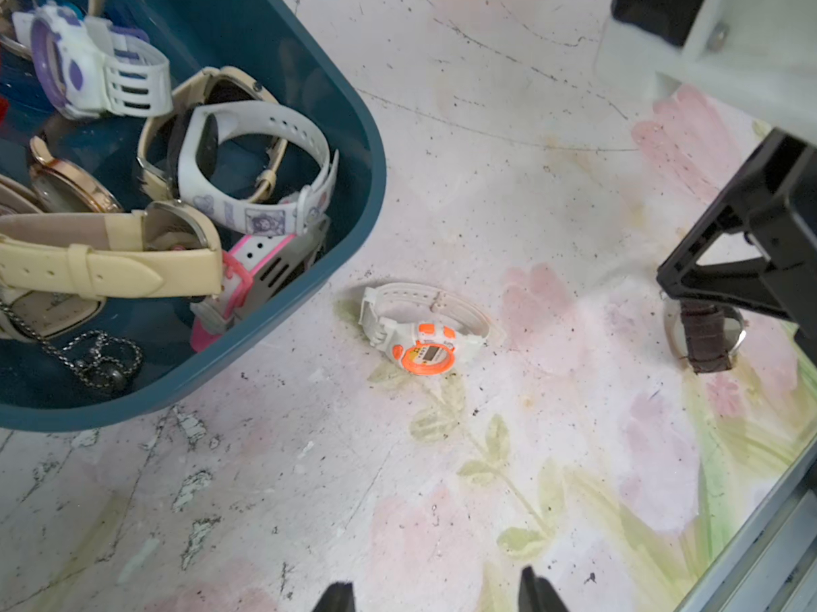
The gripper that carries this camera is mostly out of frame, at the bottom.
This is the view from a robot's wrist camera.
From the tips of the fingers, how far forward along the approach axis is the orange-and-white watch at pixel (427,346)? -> 5.1 inches
